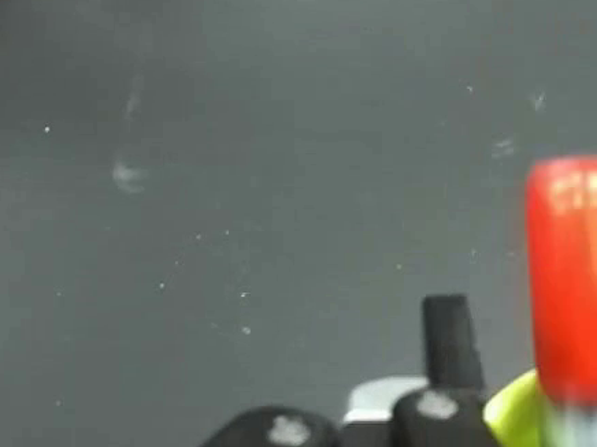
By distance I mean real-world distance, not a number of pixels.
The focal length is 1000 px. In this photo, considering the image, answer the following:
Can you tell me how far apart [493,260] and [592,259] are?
16.1 centimetres

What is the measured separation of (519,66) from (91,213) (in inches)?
6.53

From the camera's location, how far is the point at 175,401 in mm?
285

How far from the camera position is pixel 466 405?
126mm

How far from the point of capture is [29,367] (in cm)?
29.1

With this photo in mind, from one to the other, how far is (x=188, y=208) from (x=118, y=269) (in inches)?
1.24

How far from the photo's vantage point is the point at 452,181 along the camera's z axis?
33.8 centimetres

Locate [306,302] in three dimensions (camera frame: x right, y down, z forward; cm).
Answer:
(0.3, 2.4, 30.6)

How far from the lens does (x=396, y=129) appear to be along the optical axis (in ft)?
1.155

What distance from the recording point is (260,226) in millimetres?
324

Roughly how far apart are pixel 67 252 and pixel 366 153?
4.07 inches

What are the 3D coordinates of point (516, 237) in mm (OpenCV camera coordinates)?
(72, 4, 323)

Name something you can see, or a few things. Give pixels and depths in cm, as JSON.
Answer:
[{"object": "red-capped marker", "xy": [588, 350], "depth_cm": 15.7}]

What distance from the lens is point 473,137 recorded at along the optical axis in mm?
350

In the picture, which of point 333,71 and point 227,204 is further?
point 333,71

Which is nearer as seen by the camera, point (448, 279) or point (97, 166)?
point (448, 279)

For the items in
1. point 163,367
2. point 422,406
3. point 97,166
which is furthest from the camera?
point 97,166

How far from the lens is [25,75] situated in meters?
0.364
